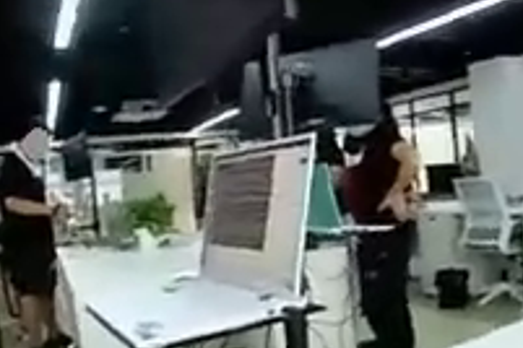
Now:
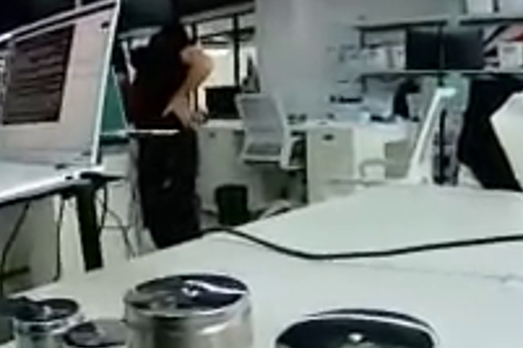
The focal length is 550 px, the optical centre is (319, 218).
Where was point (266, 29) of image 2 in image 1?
[481, 106]
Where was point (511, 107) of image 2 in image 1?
out of view
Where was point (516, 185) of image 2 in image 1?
out of view
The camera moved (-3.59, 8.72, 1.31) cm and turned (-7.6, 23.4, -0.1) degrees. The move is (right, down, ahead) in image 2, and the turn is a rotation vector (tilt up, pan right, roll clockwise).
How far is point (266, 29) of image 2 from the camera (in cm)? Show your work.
In image 1: (481, 106)
Lens distortion: too large to triangulate
Estimated depth ≈ 587.7 cm
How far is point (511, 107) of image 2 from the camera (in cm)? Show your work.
In image 1: out of view, so can't triangulate
Estimated depth ≈ 125.6 cm
